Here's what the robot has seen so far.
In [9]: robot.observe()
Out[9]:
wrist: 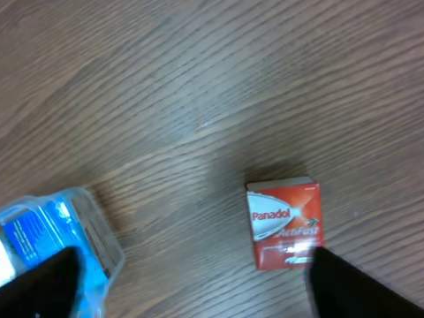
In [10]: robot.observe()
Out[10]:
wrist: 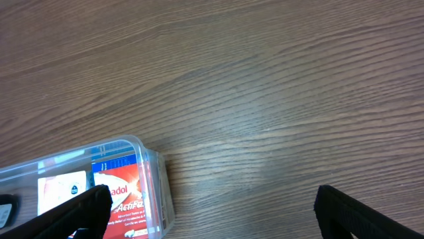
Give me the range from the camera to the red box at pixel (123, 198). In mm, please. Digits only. 254
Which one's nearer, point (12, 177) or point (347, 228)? point (347, 228)
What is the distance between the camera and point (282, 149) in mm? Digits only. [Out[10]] 302
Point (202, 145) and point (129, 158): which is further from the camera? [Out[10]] point (202, 145)
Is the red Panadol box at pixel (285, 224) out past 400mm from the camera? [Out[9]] Nope
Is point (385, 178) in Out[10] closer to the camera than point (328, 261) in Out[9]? Nope
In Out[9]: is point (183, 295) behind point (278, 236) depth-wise Yep
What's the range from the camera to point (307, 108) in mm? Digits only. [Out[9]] 309
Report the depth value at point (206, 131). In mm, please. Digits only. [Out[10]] 325
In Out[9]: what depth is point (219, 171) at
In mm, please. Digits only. 322
